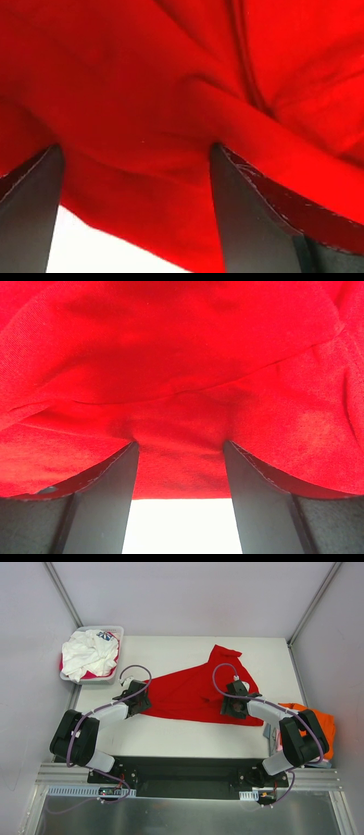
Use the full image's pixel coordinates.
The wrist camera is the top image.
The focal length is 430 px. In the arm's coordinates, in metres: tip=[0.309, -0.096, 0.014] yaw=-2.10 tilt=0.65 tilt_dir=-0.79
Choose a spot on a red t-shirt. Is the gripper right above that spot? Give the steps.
Red t-shirt: pixel (147, 56)
Where the gripper would land: (133, 155)
Error right in the image ≈ 0.005 m
Error up in the image ≈ 0.034 m
Image right, in the arm's axes = (cos(yaw), sin(yaw)) = (cos(-2.10), sin(-2.10)) = (-0.505, -0.863)
Image up, in the arm's axes = (-sin(yaw), cos(yaw)) = (0.863, -0.505)
Move = error right * image right + error up * image up = 0.005 * (-0.505, -0.863) + 0.034 * (0.863, -0.505) = (0.027, -0.021) m
Target = tip + move = (0.309, -0.096) + (0.027, -0.021) = (0.336, -0.117) m
Distance to move = sqrt(0.027^2 + (-0.021)^2) = 0.034 m
Lined up (within 0.02 m)? 0.034 >= 0.02, so no
